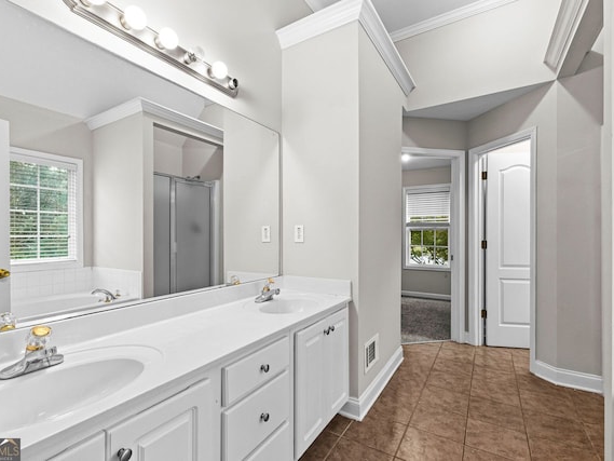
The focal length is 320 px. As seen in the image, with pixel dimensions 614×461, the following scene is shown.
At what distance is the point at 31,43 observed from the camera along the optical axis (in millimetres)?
1101

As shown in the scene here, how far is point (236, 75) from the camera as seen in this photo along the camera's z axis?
6.54ft

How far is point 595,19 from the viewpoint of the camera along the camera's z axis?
1.97 m

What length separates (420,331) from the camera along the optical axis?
3.97m

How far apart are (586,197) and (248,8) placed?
2.80 meters

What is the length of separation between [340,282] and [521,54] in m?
2.51

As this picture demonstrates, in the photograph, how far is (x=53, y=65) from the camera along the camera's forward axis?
3.77 feet

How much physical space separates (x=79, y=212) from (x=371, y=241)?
174 cm

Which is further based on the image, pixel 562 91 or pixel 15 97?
pixel 562 91

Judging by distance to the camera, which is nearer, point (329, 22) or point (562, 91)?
point (329, 22)

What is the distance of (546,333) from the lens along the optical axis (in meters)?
2.72

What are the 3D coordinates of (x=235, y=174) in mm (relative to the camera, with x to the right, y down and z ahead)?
(-454, -356, 2019)

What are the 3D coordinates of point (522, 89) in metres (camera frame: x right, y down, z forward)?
(1.85, -1.21, 2.80)

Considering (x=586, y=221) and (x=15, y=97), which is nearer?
(x=15, y=97)

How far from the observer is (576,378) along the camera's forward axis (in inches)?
101

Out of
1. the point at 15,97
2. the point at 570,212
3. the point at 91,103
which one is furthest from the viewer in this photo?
the point at 570,212

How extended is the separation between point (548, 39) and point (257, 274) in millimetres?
2990

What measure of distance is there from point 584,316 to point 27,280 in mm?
3456

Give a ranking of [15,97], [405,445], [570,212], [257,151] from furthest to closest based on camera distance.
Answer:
1. [570,212]
2. [257,151]
3. [405,445]
4. [15,97]

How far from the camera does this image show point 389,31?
327 cm

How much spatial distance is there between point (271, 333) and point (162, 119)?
1.15 meters

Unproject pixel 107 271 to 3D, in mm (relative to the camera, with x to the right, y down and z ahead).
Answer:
(-831, 171, 1307)

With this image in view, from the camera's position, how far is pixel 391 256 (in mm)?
2751
